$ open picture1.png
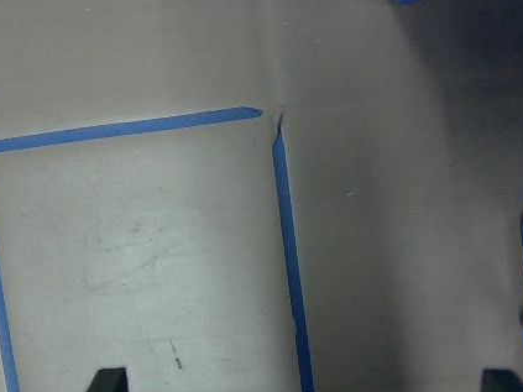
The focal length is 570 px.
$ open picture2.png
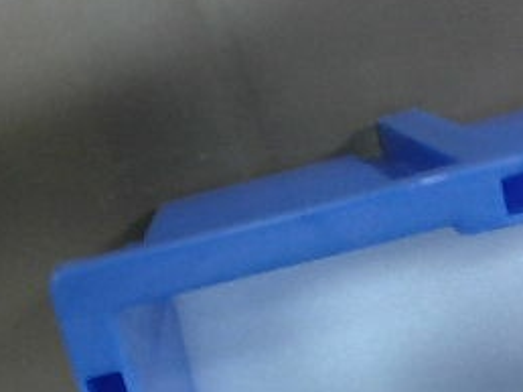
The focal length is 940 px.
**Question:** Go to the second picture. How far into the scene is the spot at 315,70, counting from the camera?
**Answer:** 33.4cm

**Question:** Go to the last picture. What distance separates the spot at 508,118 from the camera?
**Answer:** 33.3cm

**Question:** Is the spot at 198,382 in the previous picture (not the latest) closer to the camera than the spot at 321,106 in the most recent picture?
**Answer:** no

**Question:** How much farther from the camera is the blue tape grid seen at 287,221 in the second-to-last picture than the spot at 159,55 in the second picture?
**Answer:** 12.4cm

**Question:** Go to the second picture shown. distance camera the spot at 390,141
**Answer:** 32.5cm

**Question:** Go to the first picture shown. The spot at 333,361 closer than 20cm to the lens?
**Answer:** no

